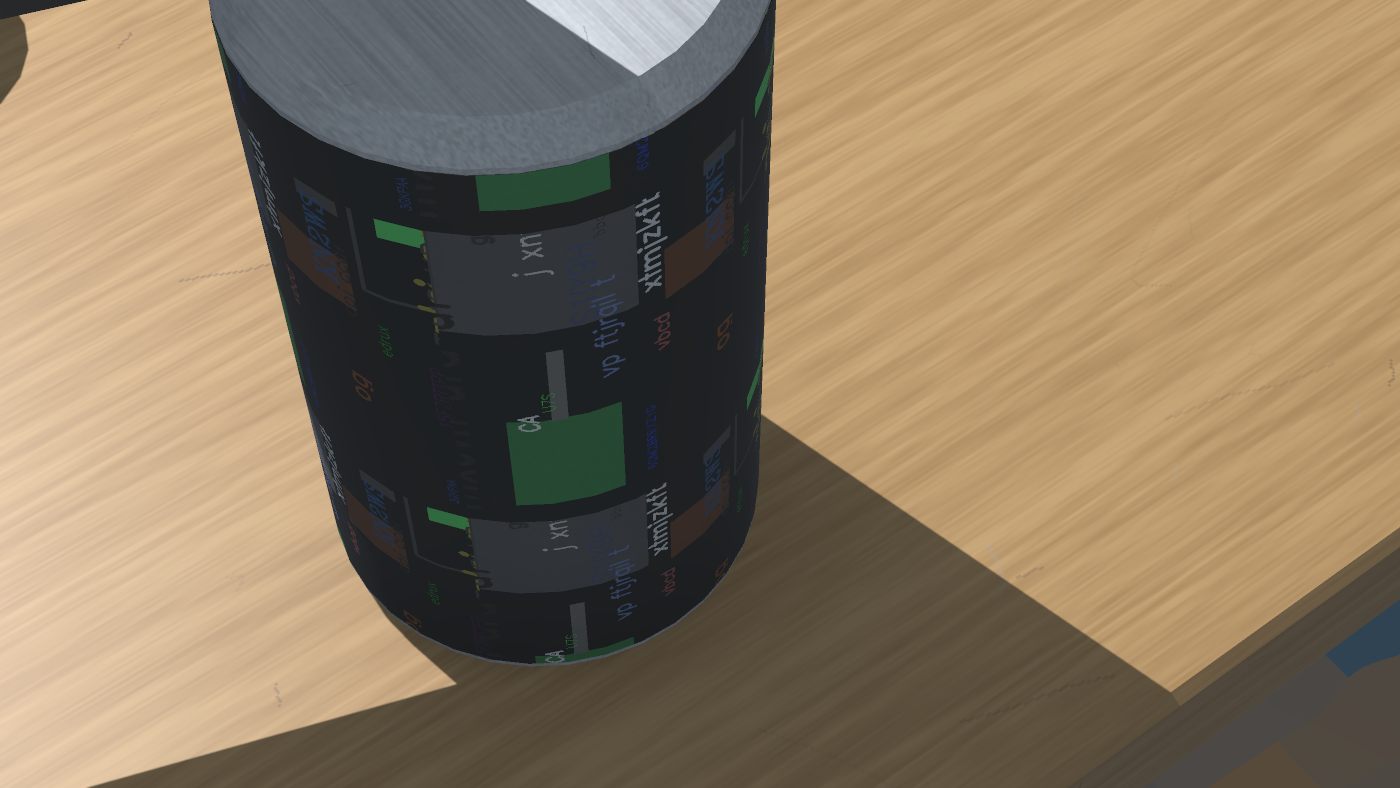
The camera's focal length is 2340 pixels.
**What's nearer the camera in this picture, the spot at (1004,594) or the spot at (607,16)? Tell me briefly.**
The spot at (607,16) is nearer the lens.

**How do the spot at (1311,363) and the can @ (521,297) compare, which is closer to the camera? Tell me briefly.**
I'd say the can @ (521,297).

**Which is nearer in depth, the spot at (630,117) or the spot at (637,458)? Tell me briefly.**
The spot at (630,117) is the nearer one.

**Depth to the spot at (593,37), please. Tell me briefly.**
Close to 10.2in.

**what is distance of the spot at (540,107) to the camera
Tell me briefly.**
It's roughly 9.9in from the lens.

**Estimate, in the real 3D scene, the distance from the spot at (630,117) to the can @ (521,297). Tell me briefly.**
About 1.1in, straight-line.

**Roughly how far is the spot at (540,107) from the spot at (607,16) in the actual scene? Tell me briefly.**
~0.6in

